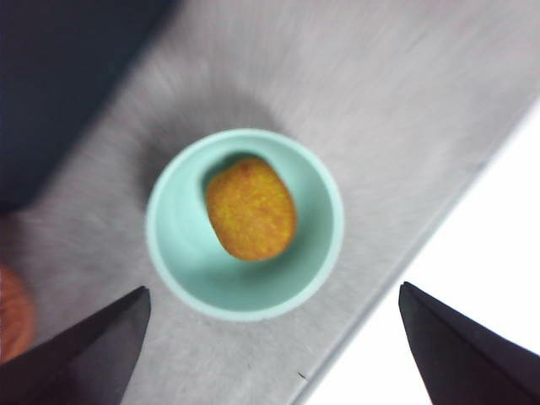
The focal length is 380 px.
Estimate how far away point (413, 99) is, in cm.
28.8
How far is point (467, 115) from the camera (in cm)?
29.5
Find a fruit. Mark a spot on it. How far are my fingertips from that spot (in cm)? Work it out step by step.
Where the fingertips would meet: at (279, 295), depth: about 12.3 cm
Fruit: at (250, 206), depth: about 25.0 cm
Ahead = object depth - fingertip depth = 25.0 - 12.3 = 12.7 cm
Right of the fingertips: about -1.8 cm
Down from the fingertips: about -2.8 cm
Distance = sqrt(ahead^2 + right^2 + down^2) = sqrt(12.7^2 + (-1.8)^2 + (-2.8)^2) = 13.1 cm
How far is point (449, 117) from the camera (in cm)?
29.4
